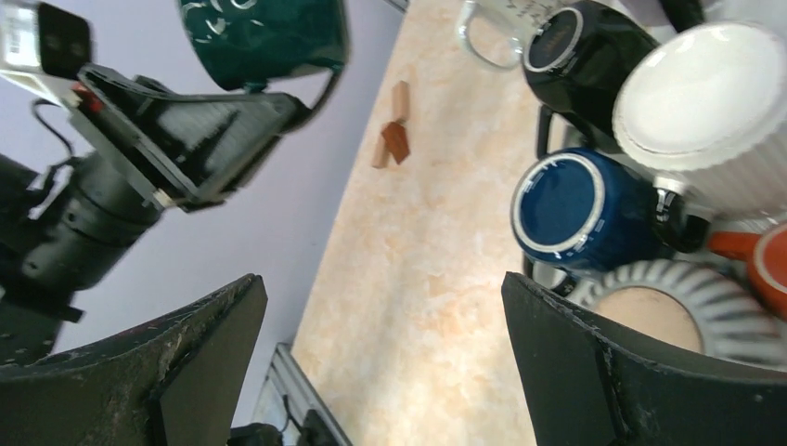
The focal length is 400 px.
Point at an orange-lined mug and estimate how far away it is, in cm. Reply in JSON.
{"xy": [755, 248], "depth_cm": 20.6}
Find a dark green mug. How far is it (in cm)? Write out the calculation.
Pixel: (264, 41)
Edges: (192, 45), (349, 45)
Apparent size = 349 - 192 = 157 px
Physical size ~ 8.7 cm
Distance from the camera = focal length * physical size / apparent size = 400 * 8.7 / 157 = 22.2 cm
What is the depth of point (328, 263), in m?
0.731
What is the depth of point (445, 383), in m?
0.430
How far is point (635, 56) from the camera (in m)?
0.267
